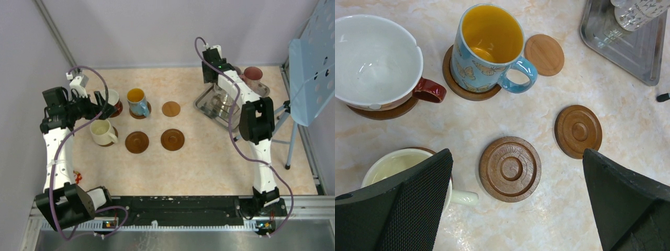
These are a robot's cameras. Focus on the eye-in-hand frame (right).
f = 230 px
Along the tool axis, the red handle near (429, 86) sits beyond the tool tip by 14.0 centimeters.
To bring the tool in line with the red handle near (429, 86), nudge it left.
